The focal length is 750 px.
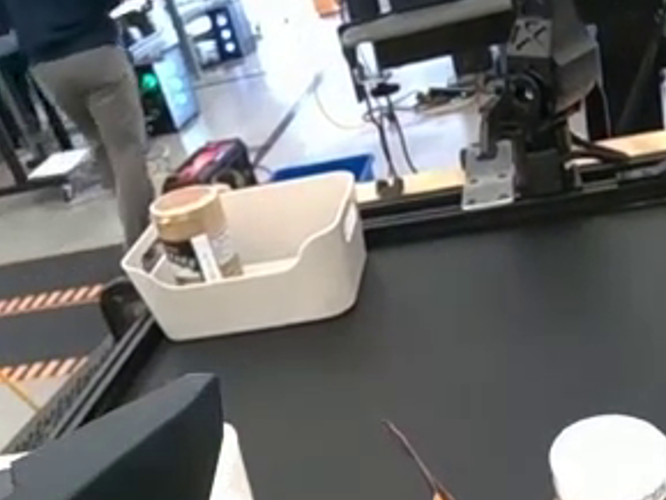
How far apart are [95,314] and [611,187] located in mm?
2389

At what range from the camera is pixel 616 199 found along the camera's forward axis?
67.8 cm

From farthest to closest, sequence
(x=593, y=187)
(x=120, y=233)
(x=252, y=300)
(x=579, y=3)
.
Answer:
(x=120, y=233) > (x=579, y=3) > (x=593, y=187) > (x=252, y=300)

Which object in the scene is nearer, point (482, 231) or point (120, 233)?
point (482, 231)

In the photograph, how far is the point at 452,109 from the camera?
12.539 ft

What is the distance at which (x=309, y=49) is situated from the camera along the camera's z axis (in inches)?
203.96

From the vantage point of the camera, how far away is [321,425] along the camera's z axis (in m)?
0.513

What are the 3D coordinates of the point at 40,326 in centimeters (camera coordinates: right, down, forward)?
(-105.2, 28.0, 280.0)

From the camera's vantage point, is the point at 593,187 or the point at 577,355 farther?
the point at 593,187

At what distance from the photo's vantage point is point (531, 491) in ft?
1.317

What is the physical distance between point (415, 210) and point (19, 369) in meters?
2.142

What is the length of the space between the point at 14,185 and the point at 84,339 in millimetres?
2150

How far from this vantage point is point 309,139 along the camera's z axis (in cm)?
370.8

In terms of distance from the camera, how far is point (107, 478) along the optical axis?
0.245ft

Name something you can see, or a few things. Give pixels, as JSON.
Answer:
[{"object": "person", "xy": [74, 5]}]

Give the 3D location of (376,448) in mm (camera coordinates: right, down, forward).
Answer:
(29, 127, 474)

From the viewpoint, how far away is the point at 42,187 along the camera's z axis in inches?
176.90

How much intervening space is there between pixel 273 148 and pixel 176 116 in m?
1.213
